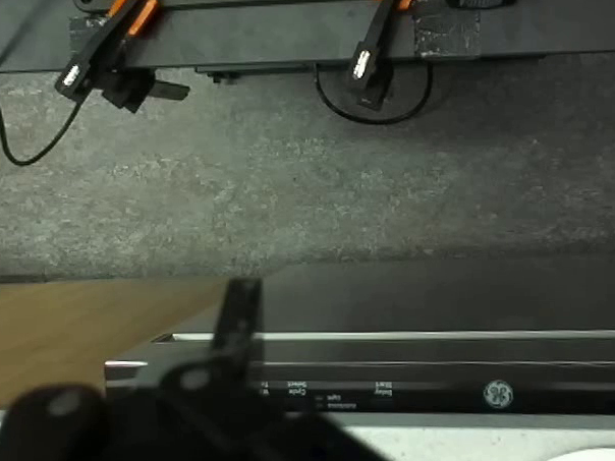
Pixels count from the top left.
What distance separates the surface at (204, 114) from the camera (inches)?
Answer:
Approximately 58.0 in.
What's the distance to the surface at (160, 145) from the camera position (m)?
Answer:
Approximately 1.499 m.
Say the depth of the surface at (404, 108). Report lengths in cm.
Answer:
Approximately 138.9 cm.
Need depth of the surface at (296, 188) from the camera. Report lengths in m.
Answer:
Approximately 1.446 m.
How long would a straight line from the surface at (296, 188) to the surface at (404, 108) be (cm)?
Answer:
Approximately 25.7 cm.
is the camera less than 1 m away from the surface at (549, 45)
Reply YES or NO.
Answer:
YES.
